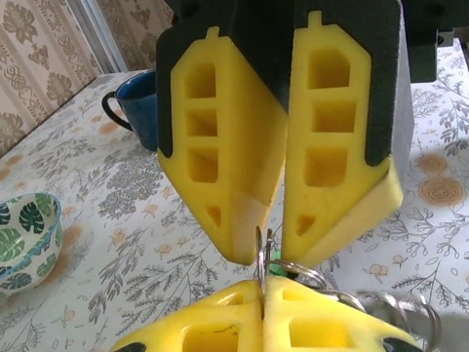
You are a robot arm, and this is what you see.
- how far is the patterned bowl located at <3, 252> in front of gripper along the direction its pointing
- Looks like 24.8 centimetres.
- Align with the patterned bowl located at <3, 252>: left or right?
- I'd say left.
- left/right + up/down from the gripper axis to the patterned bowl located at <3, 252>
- Move 27.4 centimetres left and 19.3 centimetres down.
